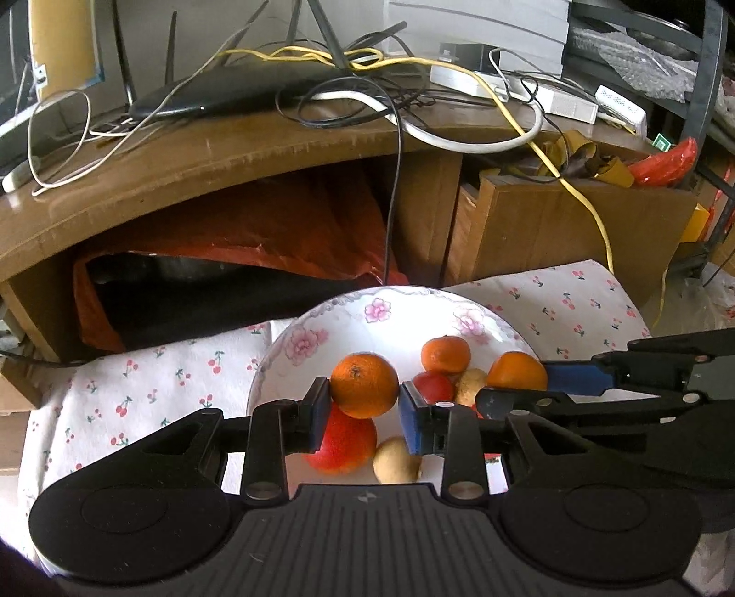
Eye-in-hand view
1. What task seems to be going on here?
The gripper seems to be picking up or placing fruit at the flowered plate.
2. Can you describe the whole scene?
A black gripper is over a white plate with pink flowers that has several round, fruit-like items on or above it, in orange, red and tan. The plate sits on a white cloth with a small red cherry pattern. Behind it is a wooden desk with tangled cables and electronic devices on top.
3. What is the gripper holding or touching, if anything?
The nearest gripper has a small orange fruit between its fingertips.
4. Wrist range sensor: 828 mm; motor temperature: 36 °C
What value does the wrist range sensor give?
The wrist range sensor reads 828 mm.
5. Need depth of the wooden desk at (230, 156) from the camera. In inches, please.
7.1 inches
